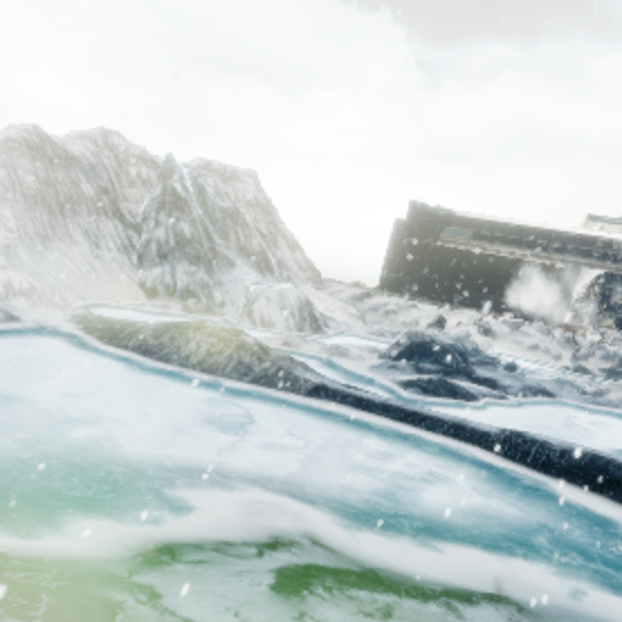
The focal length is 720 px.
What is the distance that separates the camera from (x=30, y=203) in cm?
2242

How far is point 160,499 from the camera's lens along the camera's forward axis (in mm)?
8126

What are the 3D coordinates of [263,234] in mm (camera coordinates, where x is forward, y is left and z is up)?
(33366, 2360, 3386)

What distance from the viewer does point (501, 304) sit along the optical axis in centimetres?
3614

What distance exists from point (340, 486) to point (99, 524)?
4376mm

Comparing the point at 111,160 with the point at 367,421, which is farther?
the point at 111,160

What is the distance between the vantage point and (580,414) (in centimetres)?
2067

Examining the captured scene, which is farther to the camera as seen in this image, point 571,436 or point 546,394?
point 546,394

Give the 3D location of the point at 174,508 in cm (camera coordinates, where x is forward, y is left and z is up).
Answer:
(794, 158, -227)

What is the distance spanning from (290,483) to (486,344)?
20.8m

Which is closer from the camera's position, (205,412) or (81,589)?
(81,589)

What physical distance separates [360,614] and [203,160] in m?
30.2

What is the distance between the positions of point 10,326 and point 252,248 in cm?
1472

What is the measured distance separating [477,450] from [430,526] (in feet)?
13.4

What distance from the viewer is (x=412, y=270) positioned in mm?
37697

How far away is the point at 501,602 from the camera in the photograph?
7.00 meters

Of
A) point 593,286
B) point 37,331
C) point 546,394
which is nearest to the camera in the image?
point 37,331

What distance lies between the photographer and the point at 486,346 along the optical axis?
29659mm

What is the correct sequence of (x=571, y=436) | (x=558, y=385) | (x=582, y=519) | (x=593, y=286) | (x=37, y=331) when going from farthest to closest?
(x=593, y=286), (x=558, y=385), (x=571, y=436), (x=37, y=331), (x=582, y=519)

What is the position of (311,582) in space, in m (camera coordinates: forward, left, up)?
(6.14, 0.02, -2.36)

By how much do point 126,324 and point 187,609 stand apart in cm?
1220

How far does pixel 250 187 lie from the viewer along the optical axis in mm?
34349

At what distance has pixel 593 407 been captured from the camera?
2120 centimetres
